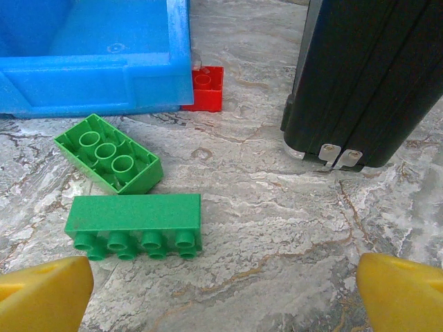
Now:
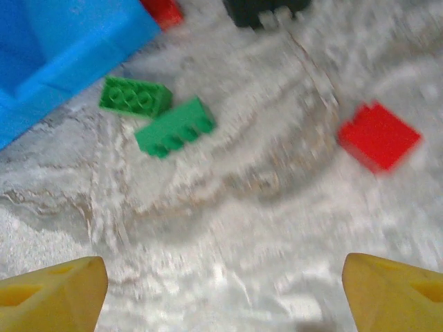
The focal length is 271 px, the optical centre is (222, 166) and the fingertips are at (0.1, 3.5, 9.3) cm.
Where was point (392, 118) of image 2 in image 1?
out of view
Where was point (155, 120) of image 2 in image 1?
[119, 198]
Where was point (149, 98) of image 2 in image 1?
[130, 167]
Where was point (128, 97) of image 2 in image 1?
[103, 151]
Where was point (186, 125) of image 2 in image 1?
[160, 229]
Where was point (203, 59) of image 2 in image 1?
[224, 160]
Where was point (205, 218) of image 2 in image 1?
out of view
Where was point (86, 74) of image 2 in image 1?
[71, 97]
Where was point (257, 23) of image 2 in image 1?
[313, 155]
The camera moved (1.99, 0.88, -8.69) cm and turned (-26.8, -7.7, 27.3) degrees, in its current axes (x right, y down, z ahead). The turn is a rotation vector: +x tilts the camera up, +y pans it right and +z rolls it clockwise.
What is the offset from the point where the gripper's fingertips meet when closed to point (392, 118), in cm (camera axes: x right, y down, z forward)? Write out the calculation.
Match in image 1: out of view, so can't triangulate
Depth ≈ 17.9 cm
Right of the camera ≈ 11.4 cm
Down from the camera ≈ -3.2 cm
From the fingertips = (right, down, depth) - fingertips = (11.4, -3.2, 17.9) - (0.1, 3.5, 9.3) = (11.3, -6.7, 8.6) cm
Between the fingers? no
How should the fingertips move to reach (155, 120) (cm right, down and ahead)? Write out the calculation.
Match in image 1: (119, 198)
Lens distortion: small
With the camera's turn undone = (119, 198) rotated by (26.8, 7.7, -27.3) degrees = (152, 109)
Shift in y = 109 - 120 = -11 px
Pixels from centre = 109 - 166 = -57 px
Depth = (focal length * move down - pixels from centre * move ahead) / shift = (271 * 0.88 - (-57) * (-8.69)) / (-11) = (238.48 - 495.33) / (-11) = -256.85 / (-11) = 23.4 cm
Right of the camera = (x - centre x) * depth / focal length = (155 - 222) * 23.4 / 271 = -5.8 cm
Down from the camera = (y - centre y) * depth / focal length = (120 - 166) * 23.4 / 271 = -4.0 cm
From the fingertips = (right, down, depth) - fingertips = (-5.8, -4.0, 23.4) - (0.1, 3.5, 9.3) = (-5.9, -7.5, 14.1) cm
Between the fingers? no
